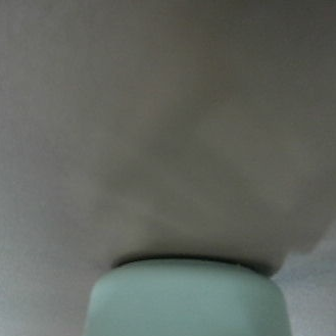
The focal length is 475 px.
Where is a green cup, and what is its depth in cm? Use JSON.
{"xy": [186, 308], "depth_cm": 12.5}
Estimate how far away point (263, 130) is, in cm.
7.3
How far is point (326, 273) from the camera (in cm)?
13.9
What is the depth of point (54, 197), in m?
0.101
